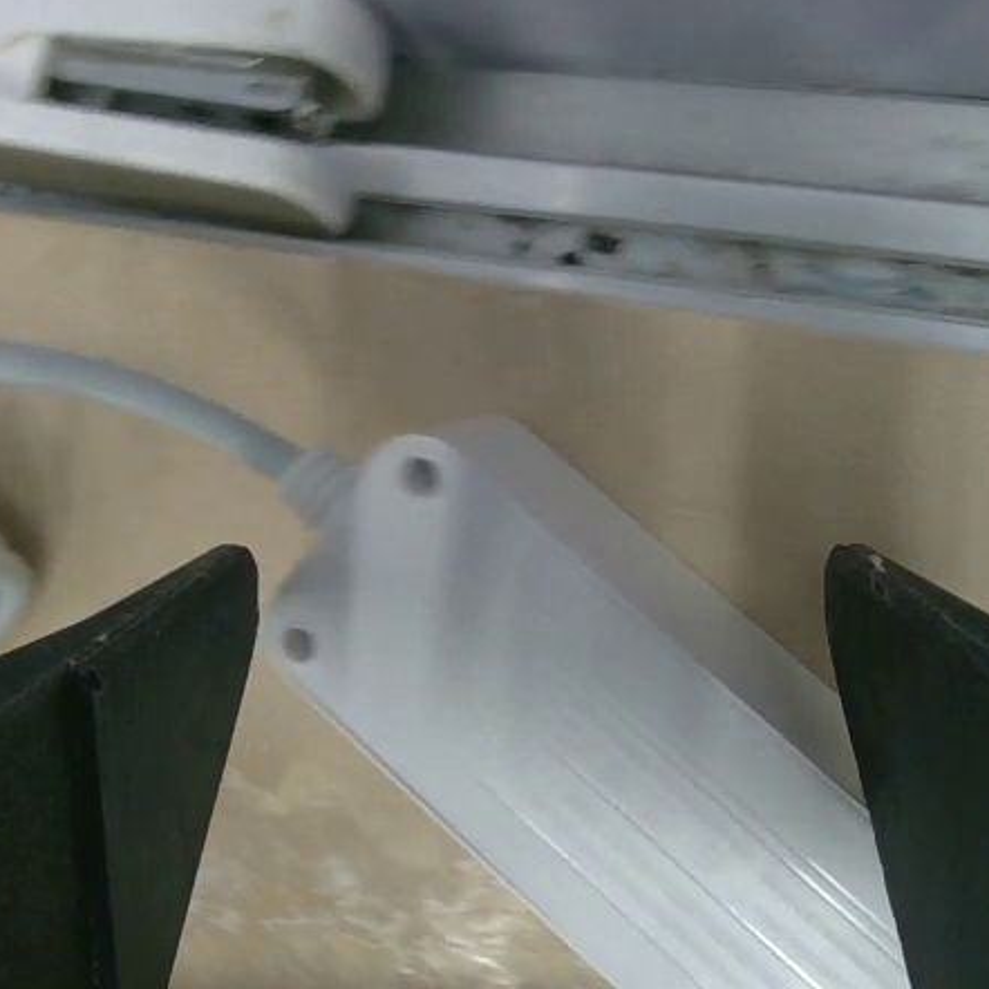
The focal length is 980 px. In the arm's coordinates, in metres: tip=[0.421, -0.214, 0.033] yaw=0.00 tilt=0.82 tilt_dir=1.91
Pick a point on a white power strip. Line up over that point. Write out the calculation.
White power strip: at (591, 699)
Going straight down, the gripper lands at: (540, 567)
Gap right in the image ≈ 0.010 m
Gap up in the image ≈ -0.018 m
Image right, in the arm's axes = (cos(yaw), sin(yaw)) = (cos(0.00), sin(0.00)) = (1.000, 0.000)
Image up, in the arm's axes = (-sin(yaw), cos(yaw)) = (0.000, 1.000)
Move = gap right · image right + gap up · image up = 0.010 · (1.000, 0.000) + (-0.018) · (0.000, 1.000) = (0.010, -0.018) m
Target = tip + move = (0.421, -0.214) + (0.010, -0.018) = (0.431, -0.232) m
Distance to move = √(0.010² + (-0.018)²) = 0.021 m
Already lined up (within 0.02 m)? 0.021 ≥ 0.02, so no
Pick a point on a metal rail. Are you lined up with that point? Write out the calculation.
Metal rail: at (927, 206)
Going straight down, the gripper lands at: (540, 567)
Gap right in the image ≈ 0.054 m
Gap up in the image ≈ 0.056 m
Image right, in the arm's axes = (cos(yaw), sin(yaw)) = (cos(0.00), sin(0.00)) = (1.000, 0.000)
Image up, in the arm's axes = (-sin(yaw), cos(yaw)) = (0.000, 1.000)
Move = gap right · image right + gap up · image up = 0.054 · (1.000, 0.000) + 0.056 · (0.000, 1.000) = (0.054, 0.056) m
Target = tip + move = (0.421, -0.214) + (0.054, 0.056) = (0.475, -0.158) m
Distance to move = √(0.054² + 0.056²) = 0.078 m
Lined up (within 0.02 m)? 0.078 ≥ 0.02, so no
